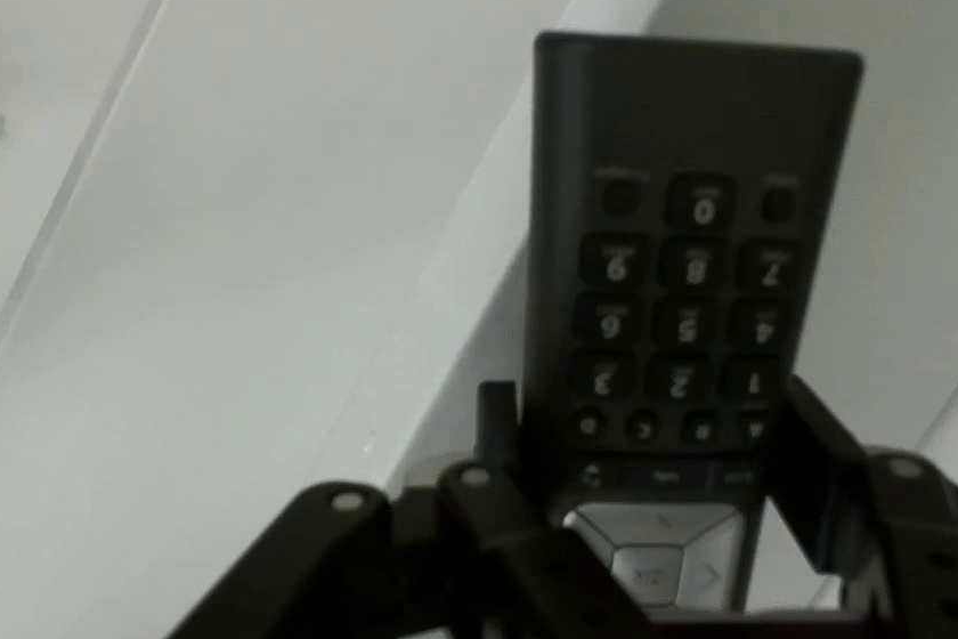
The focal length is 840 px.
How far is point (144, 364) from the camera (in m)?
0.440
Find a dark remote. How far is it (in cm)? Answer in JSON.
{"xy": [691, 127], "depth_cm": 12.2}
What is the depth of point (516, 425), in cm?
14.3
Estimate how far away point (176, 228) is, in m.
0.416
